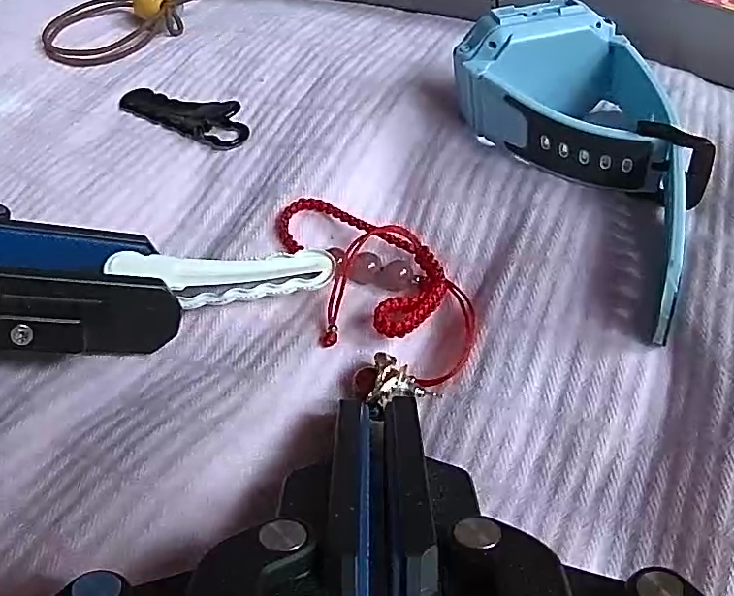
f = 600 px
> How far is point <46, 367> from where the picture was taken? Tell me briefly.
Depth: 126 millimetres.
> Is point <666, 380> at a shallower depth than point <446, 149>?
yes
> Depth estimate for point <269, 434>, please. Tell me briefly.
I'd estimate 119 millimetres.
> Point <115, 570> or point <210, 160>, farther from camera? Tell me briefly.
I think point <210, 160>.
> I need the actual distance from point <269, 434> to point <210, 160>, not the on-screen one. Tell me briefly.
~97 millimetres
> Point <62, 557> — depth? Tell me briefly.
96 millimetres or so.
